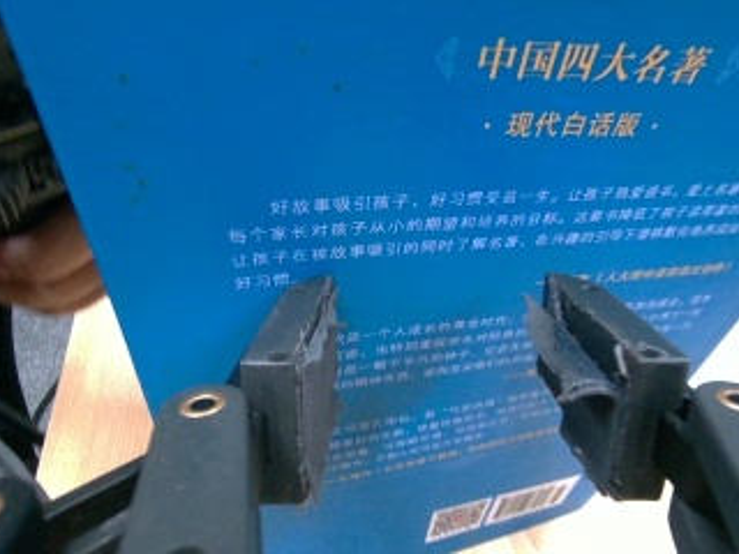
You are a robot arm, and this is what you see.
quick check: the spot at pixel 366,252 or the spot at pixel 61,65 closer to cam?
The spot at pixel 61,65.
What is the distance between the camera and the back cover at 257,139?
Looks like 0.093 m.
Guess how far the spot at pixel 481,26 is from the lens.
I'd estimate 0.085 m.
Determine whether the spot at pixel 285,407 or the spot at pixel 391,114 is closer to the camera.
The spot at pixel 285,407, I think.
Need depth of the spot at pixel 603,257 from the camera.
Looks like 0.107 m.
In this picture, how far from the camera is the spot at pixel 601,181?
It's roughly 0.110 m from the lens.
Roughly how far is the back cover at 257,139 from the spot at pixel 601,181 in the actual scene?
I'd say 0.075 m.
